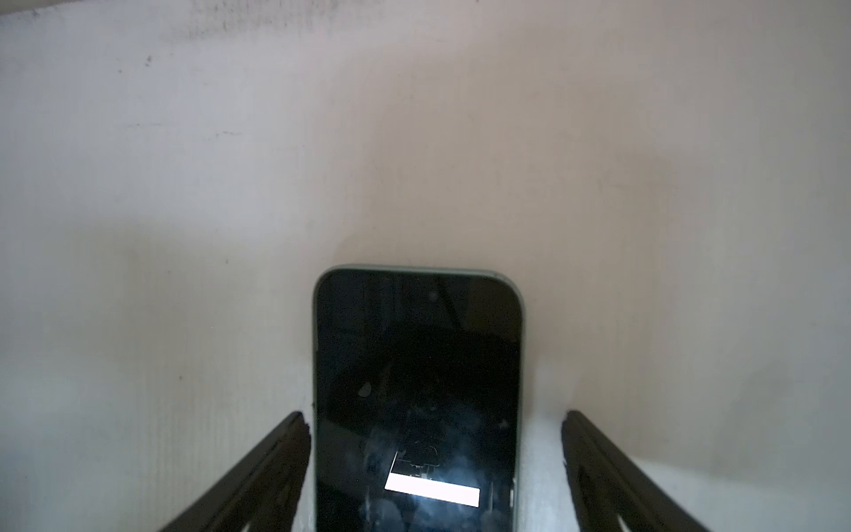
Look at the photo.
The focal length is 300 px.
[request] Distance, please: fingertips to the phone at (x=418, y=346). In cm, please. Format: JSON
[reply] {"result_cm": 2.5}
